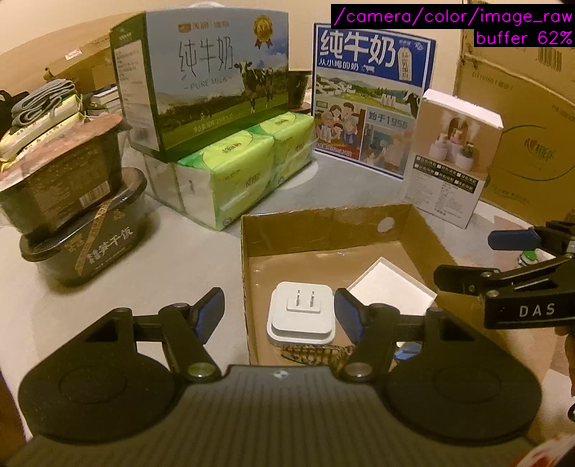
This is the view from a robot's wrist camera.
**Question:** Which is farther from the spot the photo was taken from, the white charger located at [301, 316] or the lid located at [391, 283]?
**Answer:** The lid.

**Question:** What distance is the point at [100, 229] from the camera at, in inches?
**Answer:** 10.5 inches.

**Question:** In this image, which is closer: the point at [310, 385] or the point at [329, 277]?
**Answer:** The point at [310, 385].

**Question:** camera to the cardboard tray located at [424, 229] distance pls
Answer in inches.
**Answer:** 11.2 inches.

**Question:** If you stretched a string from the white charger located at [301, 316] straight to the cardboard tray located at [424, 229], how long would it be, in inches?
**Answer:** 7.0 inches.

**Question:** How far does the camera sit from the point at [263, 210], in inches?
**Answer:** 15.6 inches.

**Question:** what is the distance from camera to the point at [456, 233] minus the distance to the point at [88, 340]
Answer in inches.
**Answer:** 11.5 inches.

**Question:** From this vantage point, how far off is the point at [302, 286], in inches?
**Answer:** 9.9 inches.

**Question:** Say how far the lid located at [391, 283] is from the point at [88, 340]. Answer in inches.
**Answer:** 11.5 inches.

